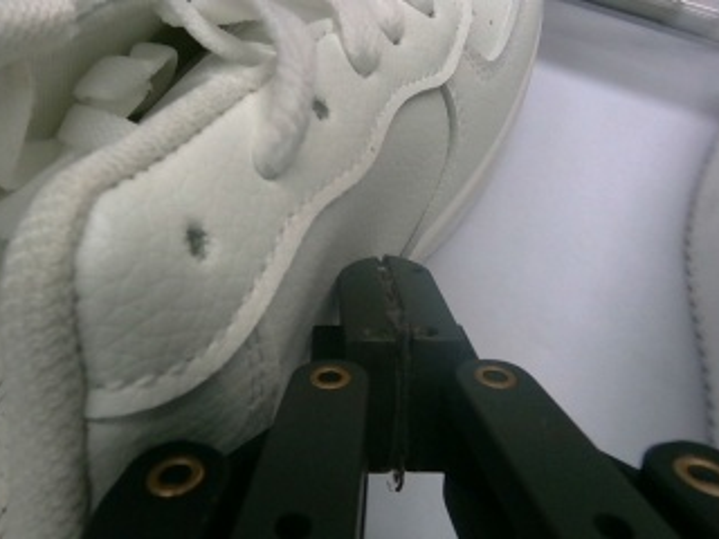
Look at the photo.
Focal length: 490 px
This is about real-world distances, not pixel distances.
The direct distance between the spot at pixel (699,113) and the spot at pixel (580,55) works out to 0.049 m.
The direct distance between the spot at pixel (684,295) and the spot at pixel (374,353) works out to 0.130 m.
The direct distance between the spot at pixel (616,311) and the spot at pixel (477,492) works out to 0.111 m.
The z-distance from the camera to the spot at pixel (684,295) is 0.159 m.
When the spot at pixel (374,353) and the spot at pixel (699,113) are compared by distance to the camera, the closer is the spot at pixel (374,353).
